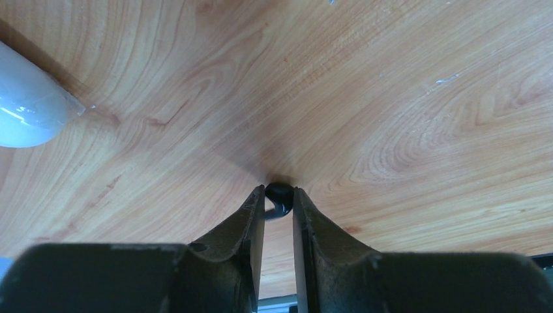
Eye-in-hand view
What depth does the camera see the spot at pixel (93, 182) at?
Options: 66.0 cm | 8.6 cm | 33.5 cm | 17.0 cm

17.0 cm

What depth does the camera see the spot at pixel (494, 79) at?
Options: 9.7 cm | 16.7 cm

9.7 cm

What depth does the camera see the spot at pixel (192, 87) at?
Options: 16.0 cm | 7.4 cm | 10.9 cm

10.9 cm

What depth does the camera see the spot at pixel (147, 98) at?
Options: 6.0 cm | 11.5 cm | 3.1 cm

11.5 cm

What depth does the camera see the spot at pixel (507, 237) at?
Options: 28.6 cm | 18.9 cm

18.9 cm

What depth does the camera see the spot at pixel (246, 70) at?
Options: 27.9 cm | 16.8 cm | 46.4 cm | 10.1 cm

10.1 cm

